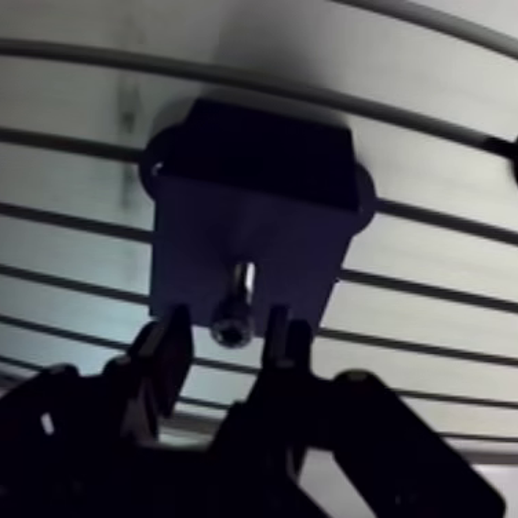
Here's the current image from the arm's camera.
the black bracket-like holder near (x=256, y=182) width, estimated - 7 centimeters
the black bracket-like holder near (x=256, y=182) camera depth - 19 centimeters
